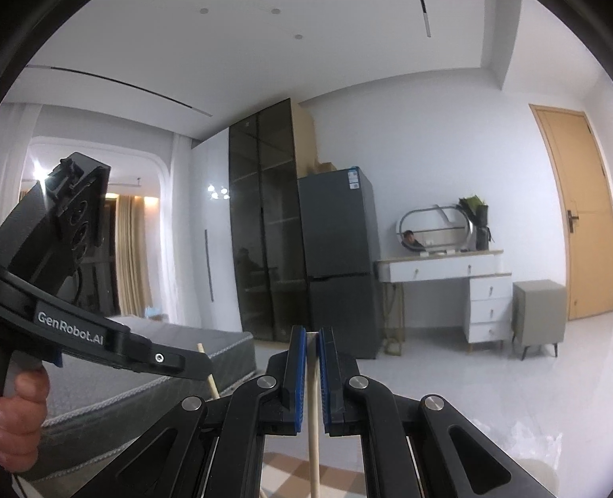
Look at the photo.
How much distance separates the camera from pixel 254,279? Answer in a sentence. From where the picture was taken, pixel 254,279 is about 2.19 m away.
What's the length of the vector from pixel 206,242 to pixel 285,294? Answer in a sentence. The estimated distance from pixel 285,294 to pixel 206,242 is 1.12 m.
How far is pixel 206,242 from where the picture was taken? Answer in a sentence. The z-distance from the camera to pixel 206,242 is 2.51 m.
